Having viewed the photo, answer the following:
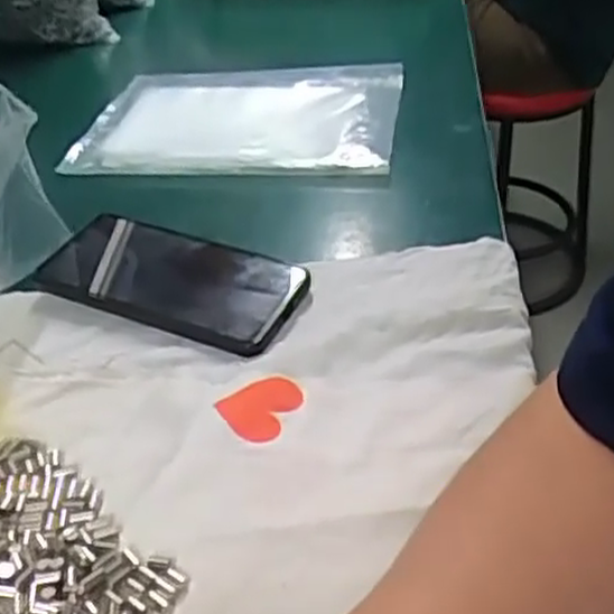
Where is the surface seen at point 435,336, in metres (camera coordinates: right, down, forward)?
(0.073, 0.017, 0.478)

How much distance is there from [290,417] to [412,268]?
5.85 inches

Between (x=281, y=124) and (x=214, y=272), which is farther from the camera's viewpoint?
(x=281, y=124)

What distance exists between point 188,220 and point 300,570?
341 millimetres

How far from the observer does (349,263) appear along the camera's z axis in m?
0.547

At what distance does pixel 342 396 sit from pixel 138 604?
148 millimetres

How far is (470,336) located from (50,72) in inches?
25.88

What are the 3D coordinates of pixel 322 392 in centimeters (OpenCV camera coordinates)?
(0.8, 4.5, 44.9)

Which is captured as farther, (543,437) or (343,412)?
(343,412)

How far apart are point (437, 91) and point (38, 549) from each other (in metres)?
0.602

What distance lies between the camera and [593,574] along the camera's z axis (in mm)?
293

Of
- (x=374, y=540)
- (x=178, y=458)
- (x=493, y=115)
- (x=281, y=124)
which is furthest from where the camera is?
(x=493, y=115)

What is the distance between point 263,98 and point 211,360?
0.339 m

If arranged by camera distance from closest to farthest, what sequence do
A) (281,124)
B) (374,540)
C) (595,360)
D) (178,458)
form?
(595,360), (374,540), (178,458), (281,124)

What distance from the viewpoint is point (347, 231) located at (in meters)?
0.577

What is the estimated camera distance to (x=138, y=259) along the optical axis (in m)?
0.538

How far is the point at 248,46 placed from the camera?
3.525 feet

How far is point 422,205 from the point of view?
1.932 feet

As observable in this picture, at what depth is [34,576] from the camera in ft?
1.201

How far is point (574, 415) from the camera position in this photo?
12.69 inches

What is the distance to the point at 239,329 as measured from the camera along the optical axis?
0.487m

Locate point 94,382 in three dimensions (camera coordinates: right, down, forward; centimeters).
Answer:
(-11.6, 4.1, 46.9)

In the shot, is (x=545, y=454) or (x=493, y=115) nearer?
(x=545, y=454)
